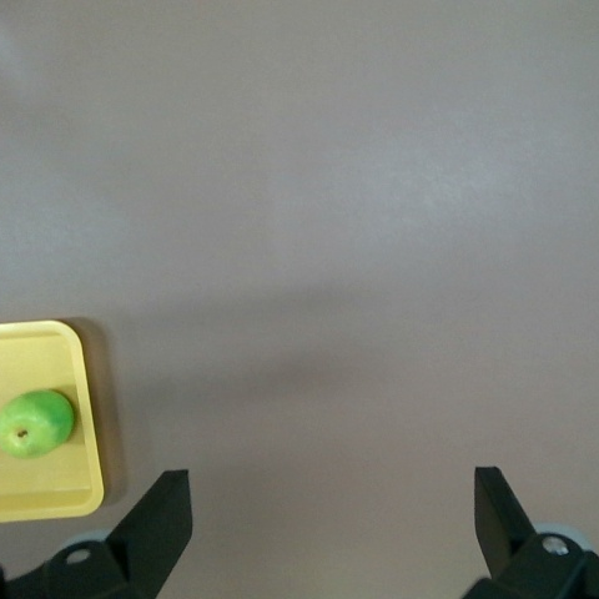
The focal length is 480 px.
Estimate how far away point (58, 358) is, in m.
0.626
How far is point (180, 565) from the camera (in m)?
0.675
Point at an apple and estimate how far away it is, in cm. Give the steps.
Pixel: (33, 424)
Edge pixels: (19, 395), (48, 452)
Size in pixels = √((48 − 19)² + (452 − 395)²) = 64 px
Actual size ≈ 7.8 cm
Depth = focal length × actual size ÷ size in pixels = 480 × 7.8 ÷ 64 = 58.5 cm
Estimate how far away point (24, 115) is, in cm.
58.9
